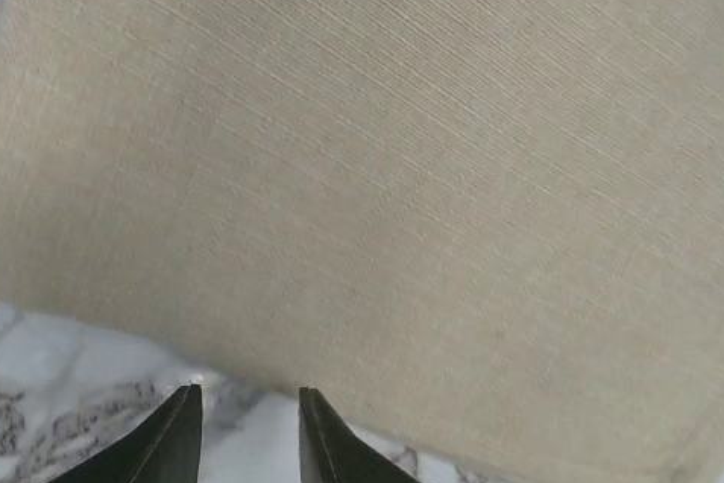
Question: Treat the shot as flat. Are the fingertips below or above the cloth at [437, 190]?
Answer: In the shot, the fingertips are below the cloth at [437, 190].

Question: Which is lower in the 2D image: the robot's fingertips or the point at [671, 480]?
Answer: In the 2D image, the point at [671, 480] appears lower than the robot's fingertips.

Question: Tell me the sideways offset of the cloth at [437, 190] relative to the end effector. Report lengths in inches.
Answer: 1.9in right, more or less.

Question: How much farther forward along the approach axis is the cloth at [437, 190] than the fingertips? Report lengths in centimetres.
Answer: 4.4cm more.

